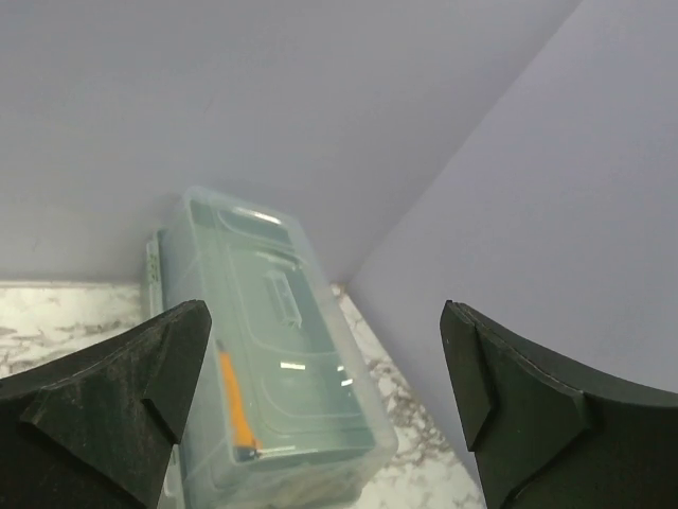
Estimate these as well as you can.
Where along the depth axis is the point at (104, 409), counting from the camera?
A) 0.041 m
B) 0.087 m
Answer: B
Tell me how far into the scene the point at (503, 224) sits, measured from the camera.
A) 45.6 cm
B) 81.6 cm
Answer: B
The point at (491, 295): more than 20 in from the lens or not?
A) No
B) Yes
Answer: B
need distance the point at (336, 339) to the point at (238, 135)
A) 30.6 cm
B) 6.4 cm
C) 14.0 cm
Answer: A
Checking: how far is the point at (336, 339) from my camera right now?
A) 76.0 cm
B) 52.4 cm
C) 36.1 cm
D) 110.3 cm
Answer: B
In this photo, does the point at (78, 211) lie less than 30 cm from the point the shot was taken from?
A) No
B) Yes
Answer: A
